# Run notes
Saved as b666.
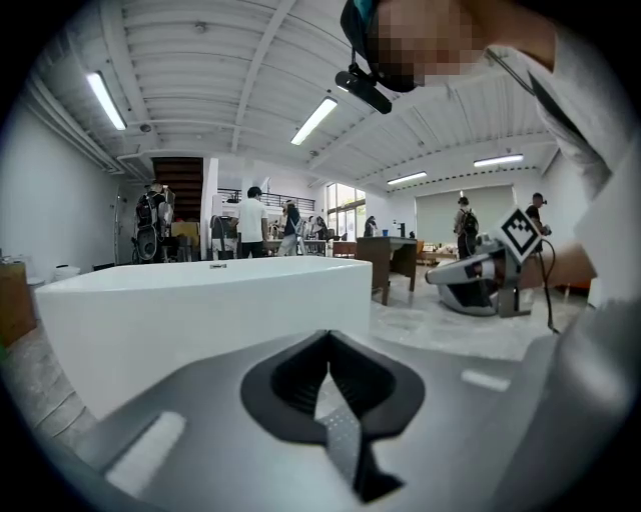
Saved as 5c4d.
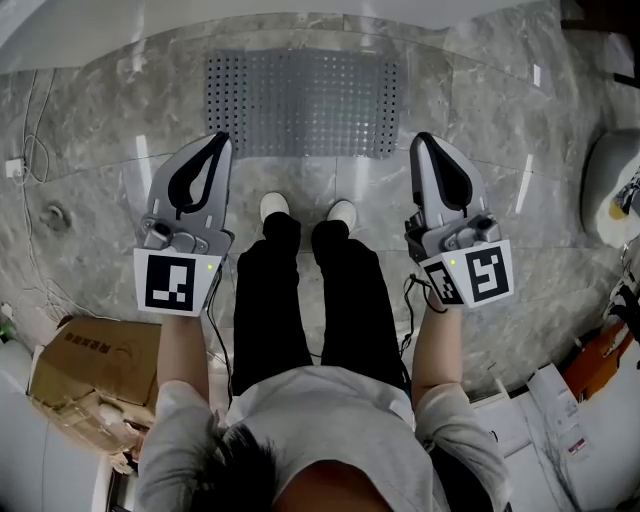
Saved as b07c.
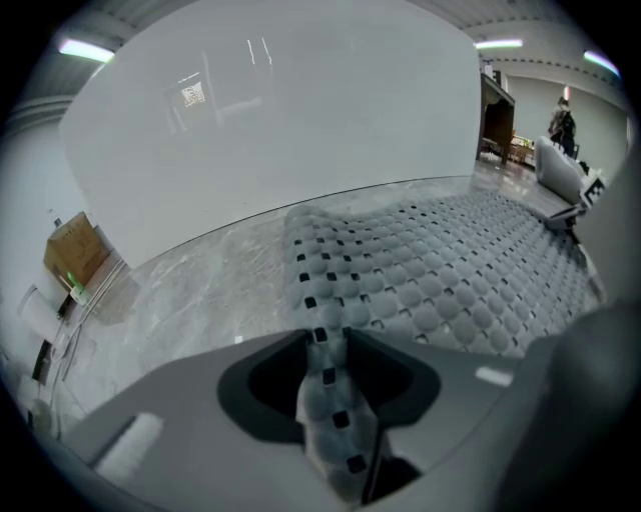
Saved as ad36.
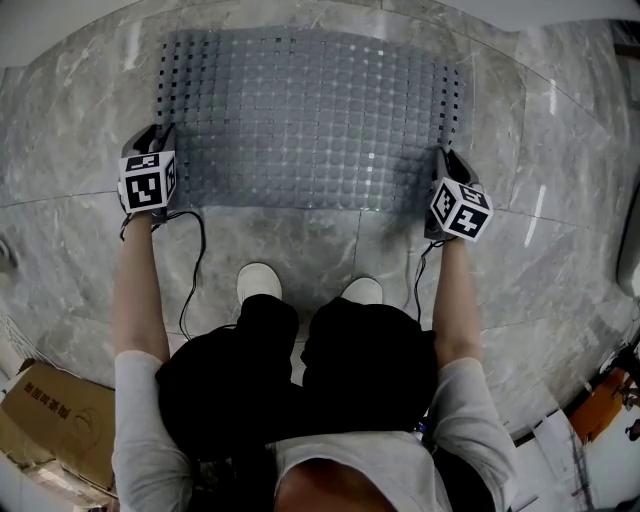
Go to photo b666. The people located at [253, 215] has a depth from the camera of 2.08 m.
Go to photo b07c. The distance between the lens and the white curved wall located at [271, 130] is 0.24 m.
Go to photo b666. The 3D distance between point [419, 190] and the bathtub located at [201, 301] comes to 5.73 m.
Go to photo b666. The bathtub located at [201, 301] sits 0.32 m from the camera.
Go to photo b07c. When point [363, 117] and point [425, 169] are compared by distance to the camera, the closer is point [363, 117].
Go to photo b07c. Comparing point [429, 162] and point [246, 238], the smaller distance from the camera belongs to point [246, 238].
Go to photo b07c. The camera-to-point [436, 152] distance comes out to 0.34 m.
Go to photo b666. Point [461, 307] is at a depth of 1.10 m.
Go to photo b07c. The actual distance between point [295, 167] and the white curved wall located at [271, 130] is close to 0.09 m.
